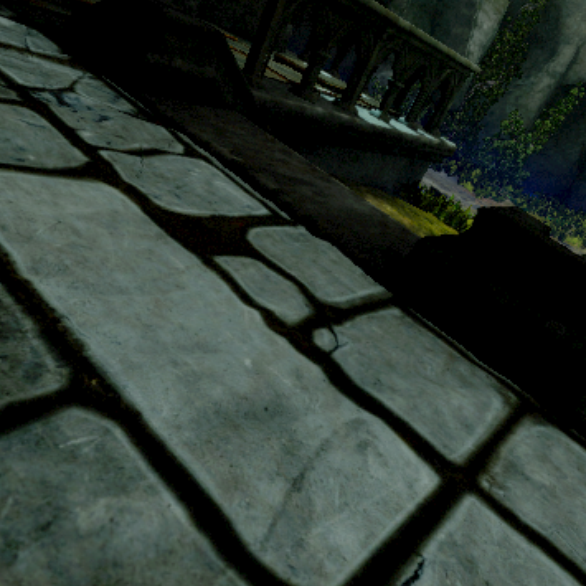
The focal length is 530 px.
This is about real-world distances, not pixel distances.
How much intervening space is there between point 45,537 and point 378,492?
60 cm

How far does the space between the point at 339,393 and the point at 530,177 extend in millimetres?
16939

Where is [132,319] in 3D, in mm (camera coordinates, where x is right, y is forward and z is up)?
(-346, 1149, -60)

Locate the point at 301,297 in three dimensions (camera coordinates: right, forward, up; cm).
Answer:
(3, 157, -2)

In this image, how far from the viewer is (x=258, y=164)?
7.94 feet

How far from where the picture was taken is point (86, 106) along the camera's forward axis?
2240 mm

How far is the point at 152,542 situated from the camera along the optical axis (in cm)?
74

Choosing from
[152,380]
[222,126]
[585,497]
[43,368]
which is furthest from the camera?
[222,126]

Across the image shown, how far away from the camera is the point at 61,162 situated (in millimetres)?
1683

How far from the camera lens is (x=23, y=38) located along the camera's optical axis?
271cm

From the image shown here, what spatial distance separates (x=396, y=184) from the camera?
6.85 metres

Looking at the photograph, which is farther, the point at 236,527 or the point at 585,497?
the point at 585,497

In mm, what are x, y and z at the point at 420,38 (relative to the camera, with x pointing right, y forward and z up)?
(1264, 5334, 2504)

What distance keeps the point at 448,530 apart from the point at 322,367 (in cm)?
47

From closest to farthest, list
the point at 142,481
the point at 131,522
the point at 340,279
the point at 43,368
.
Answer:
1. the point at 131,522
2. the point at 142,481
3. the point at 43,368
4. the point at 340,279

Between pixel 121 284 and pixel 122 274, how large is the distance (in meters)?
0.04

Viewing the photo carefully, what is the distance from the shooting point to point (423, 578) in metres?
0.87

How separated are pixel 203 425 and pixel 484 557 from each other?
585 mm

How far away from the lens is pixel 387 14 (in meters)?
4.75

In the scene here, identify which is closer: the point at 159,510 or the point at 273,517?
the point at 159,510

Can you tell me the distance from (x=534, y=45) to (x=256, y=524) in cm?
1757

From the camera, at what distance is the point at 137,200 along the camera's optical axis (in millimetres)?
1677

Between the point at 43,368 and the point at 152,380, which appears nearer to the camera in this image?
the point at 43,368
